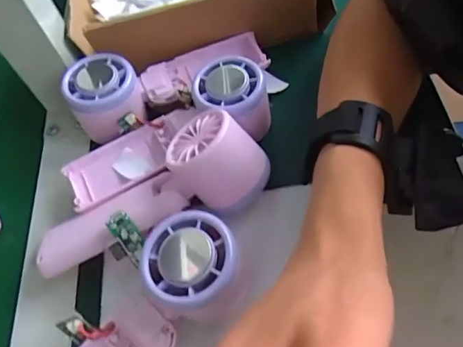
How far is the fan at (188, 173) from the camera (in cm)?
31.8
